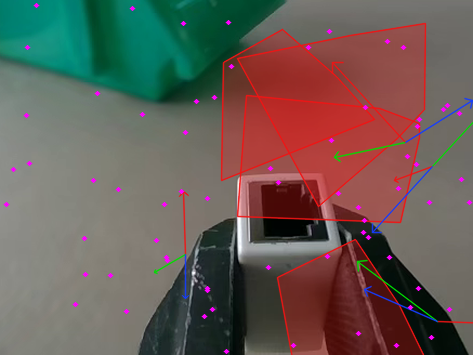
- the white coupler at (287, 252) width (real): 1.7 cm.
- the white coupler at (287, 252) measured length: 3.6 cm.
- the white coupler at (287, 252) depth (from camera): 7.3 cm.
